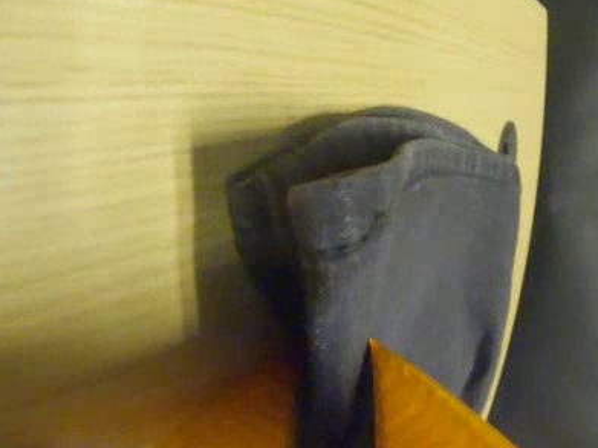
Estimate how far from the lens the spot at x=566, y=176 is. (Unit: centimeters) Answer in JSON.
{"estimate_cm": 67.4}
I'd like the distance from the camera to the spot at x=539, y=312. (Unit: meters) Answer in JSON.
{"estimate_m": 0.709}
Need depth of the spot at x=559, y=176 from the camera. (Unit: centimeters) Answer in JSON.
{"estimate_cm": 68.1}
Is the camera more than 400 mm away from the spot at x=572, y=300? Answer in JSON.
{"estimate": true}
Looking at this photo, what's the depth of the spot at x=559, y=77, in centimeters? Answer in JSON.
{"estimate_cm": 66.6}
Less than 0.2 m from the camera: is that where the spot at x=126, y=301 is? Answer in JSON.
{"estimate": true}
